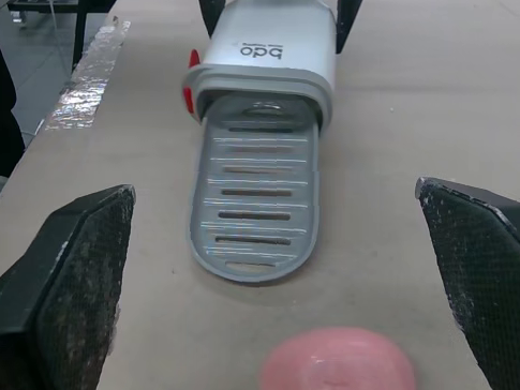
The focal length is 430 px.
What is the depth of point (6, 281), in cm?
6.1
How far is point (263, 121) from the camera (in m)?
0.214
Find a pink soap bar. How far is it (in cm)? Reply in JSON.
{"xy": [336, 369], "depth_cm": 14.3}
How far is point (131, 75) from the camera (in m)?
0.318
